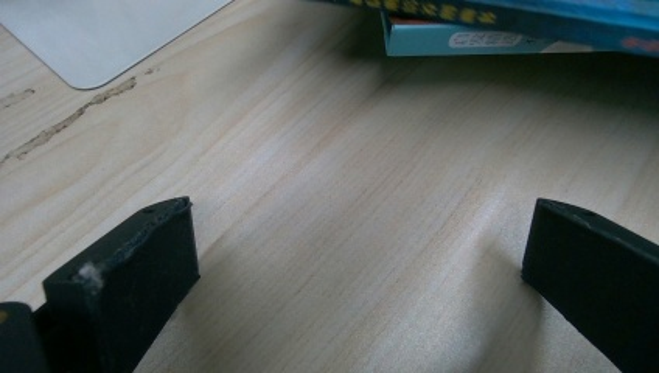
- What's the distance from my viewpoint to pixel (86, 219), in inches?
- ~4.0 inches
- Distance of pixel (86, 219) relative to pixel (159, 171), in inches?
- ~1.0 inches
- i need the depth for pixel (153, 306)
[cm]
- ~6.6 centimetres
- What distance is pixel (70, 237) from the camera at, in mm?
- ~100 millimetres
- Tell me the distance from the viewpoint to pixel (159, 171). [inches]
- ~4.3 inches
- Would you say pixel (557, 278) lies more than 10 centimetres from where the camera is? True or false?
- False
